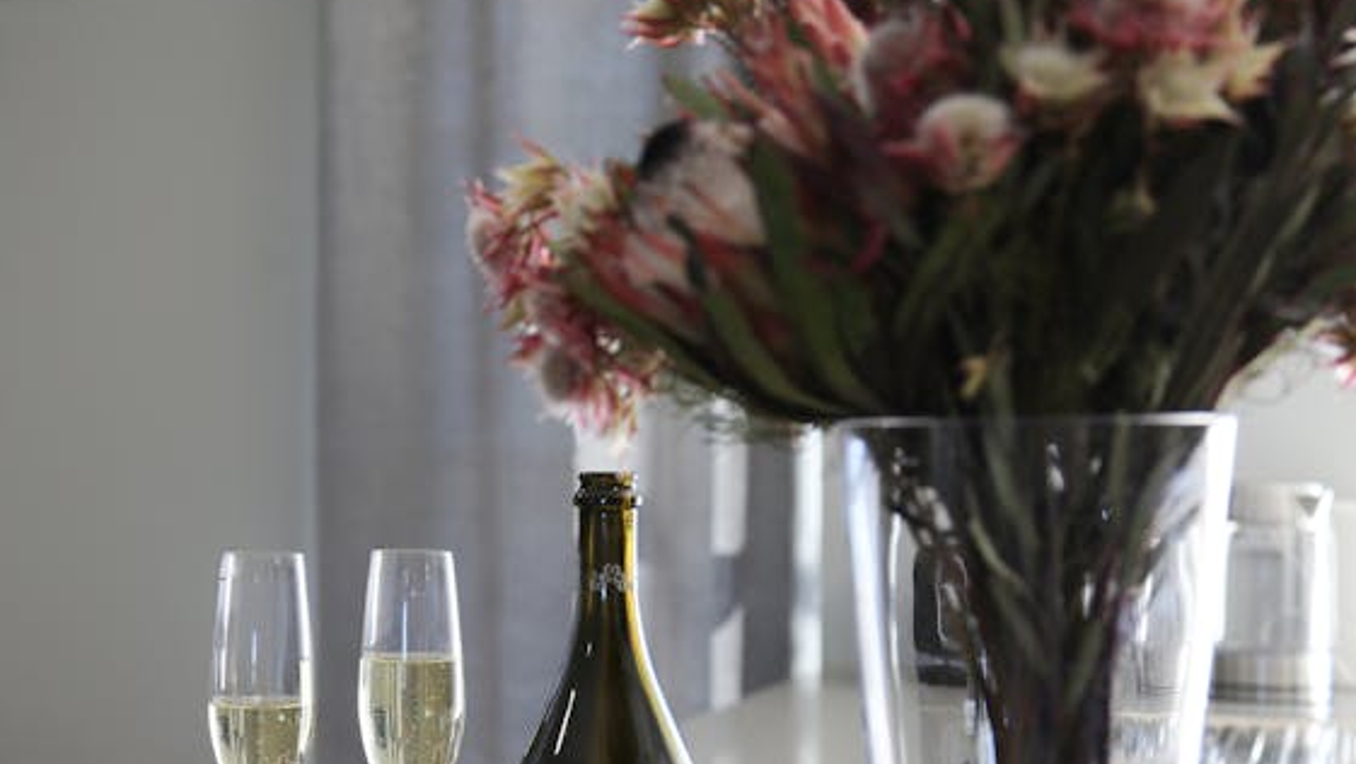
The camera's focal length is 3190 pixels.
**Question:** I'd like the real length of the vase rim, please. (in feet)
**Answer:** 0.5 ft or so.

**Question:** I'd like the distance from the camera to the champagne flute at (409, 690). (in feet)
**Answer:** 5.4 ft, roughly.

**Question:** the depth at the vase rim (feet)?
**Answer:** It's roughly 4.1 ft from the lens.

